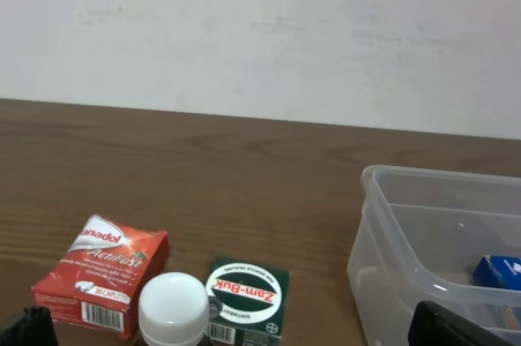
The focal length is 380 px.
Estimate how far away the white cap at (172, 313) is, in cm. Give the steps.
Actual size: about 2.9 cm
Endpoints: (139, 313), (208, 313)
Apparent size = 208 - 139 = 69 px
Distance from the camera = focal length * actual size / apparent size = 380 * 2.9 / 69 = 16.0 cm
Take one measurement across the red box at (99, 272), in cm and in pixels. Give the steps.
Actual size: about 8.1 cm
Endpoints: (76, 323), (122, 225)
Apparent size = sqrt((122 - 76)^2 + (323 - 225)^2) = 108 px
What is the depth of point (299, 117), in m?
0.608
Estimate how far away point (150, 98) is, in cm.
59.5
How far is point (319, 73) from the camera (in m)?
0.568
